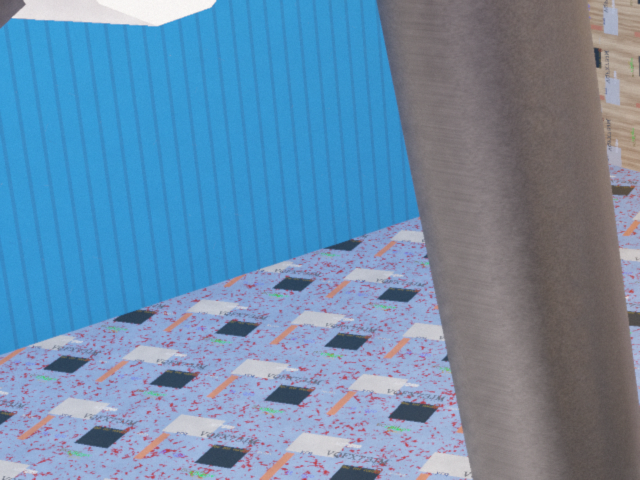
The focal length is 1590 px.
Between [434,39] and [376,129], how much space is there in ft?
11.24

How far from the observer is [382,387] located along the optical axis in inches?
121.79

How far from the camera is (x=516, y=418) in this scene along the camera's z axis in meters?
0.53

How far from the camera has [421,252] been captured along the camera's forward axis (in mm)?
3777

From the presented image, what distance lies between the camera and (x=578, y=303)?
50.3 centimetres

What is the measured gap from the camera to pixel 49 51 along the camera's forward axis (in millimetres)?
3316

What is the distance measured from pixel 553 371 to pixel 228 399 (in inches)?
103.05

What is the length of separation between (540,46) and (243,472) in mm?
2411

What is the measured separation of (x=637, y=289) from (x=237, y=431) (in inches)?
39.44

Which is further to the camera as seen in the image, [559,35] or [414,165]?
[414,165]

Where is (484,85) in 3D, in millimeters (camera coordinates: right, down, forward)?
(48, -45, 461)

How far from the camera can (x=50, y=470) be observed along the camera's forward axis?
288.7cm

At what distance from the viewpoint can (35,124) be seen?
3336mm

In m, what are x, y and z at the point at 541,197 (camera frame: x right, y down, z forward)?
(0.067, -0.013, 0.481)

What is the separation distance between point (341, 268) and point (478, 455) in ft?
10.41

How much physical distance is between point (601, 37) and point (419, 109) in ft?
12.49

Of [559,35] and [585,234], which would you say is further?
[585,234]

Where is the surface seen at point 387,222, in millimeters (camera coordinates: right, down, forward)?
(169, -44, 3963)

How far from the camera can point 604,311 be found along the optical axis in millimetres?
512

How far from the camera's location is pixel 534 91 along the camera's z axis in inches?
18.27
